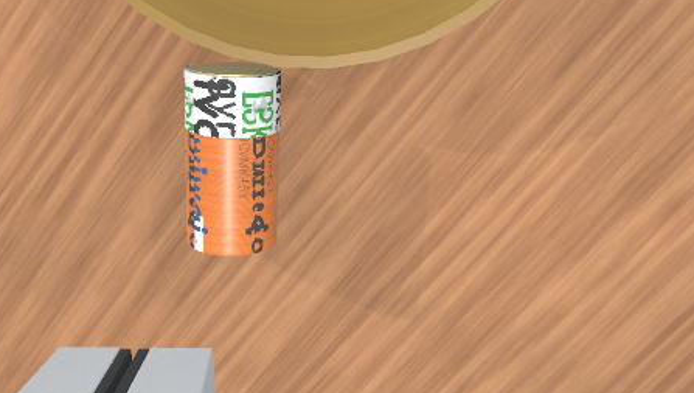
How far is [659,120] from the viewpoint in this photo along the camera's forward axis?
0.720 ft

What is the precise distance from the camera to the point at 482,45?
0.712ft

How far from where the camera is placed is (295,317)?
9.72 inches

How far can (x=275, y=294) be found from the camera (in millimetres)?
245

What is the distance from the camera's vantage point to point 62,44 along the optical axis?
0.741 ft

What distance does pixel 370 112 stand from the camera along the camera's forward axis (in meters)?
0.225

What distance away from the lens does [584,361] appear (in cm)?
24.4
